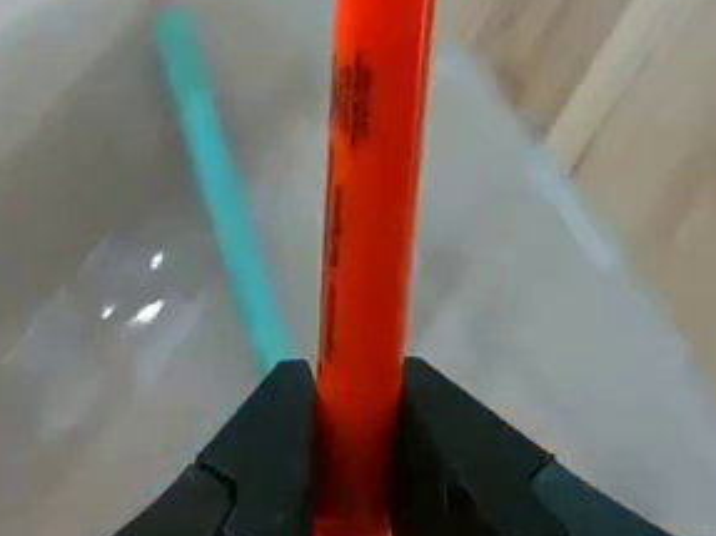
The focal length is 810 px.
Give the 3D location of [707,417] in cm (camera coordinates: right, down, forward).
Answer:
(8.7, 3.7, 21.1)

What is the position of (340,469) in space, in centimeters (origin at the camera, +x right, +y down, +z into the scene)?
(-0.2, 2.2, 8.9)

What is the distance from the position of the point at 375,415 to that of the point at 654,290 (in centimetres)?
14.3

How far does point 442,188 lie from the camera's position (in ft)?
0.619

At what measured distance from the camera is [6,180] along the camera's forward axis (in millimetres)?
146

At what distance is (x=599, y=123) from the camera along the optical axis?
213 millimetres

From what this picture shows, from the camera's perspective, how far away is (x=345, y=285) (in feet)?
0.274

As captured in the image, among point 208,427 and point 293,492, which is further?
point 208,427

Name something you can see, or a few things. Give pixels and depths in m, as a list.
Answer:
- pink pencil [370,130]: 0.079 m
- green pencil [223,213]: 0.163 m

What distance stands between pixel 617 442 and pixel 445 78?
0.313 feet

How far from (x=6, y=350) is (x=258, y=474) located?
0.087 m

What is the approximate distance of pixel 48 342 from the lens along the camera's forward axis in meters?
0.144

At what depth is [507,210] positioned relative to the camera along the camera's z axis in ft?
0.641

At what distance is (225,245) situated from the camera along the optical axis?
0.533ft

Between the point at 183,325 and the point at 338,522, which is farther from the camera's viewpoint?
the point at 183,325

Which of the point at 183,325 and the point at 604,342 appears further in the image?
the point at 604,342

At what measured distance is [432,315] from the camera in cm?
18.1

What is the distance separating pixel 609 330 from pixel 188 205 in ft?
0.352
